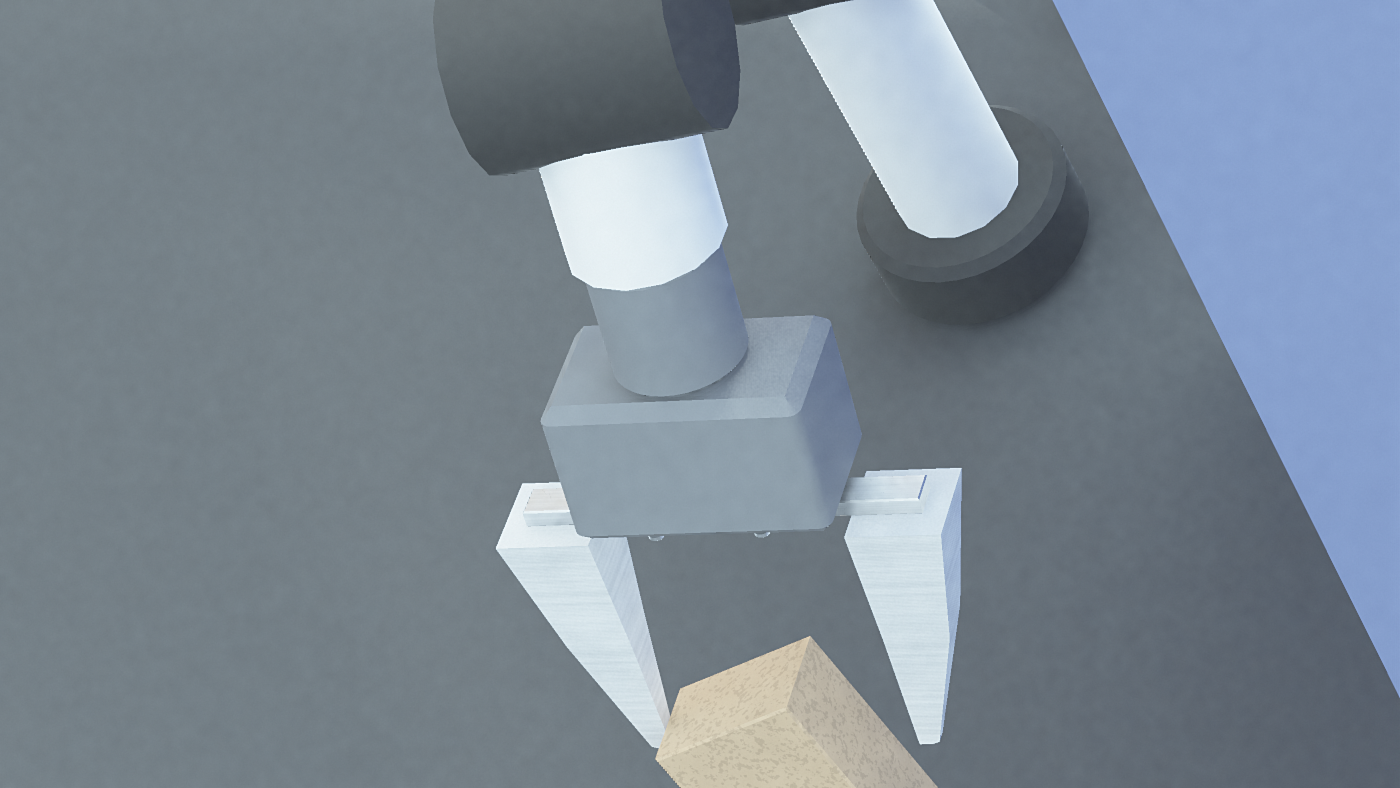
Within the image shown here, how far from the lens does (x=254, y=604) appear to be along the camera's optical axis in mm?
1982

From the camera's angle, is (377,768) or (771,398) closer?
(771,398)

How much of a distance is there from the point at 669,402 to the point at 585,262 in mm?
56

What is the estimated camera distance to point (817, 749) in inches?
63.02

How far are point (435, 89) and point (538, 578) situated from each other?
55.8 cm

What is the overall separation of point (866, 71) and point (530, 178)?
26.0 cm

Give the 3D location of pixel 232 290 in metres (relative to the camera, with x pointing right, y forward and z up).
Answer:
(-0.191, 2.088, 0.042)

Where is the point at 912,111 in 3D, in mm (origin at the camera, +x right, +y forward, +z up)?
(77, 1856, 102)

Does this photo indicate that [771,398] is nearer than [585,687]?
Yes

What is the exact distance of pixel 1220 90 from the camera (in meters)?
1.240

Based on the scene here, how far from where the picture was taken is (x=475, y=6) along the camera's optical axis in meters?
1.451

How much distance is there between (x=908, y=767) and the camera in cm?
163.7

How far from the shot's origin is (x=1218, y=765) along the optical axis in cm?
177.0

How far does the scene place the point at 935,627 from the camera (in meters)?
1.568

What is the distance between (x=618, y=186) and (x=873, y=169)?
0.486 m

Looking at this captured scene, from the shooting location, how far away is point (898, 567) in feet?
5.086

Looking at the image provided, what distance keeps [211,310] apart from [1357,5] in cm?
92.9

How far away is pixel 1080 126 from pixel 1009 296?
9.1 centimetres

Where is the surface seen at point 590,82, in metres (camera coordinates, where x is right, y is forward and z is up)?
(-0.031, 1.440, 0.088)

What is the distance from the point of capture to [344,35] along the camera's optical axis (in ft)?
7.060
